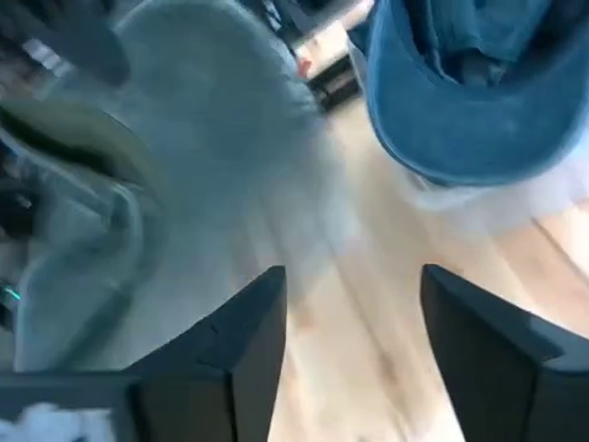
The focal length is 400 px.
From where the camera stands, is the point at (x=400, y=116) or the point at (x=335, y=284) closer?
The point at (x=400, y=116).
Does the point at (x=54, y=39) fall at a range of less than 0.1 m from the camera? Answer yes or no.
No.
The point at (x=573, y=348) — depth?
About 0.060 m.
How far are the point at (x=573, y=348) and the point at (x=470, y=296) from each other?
About 0.023 m.
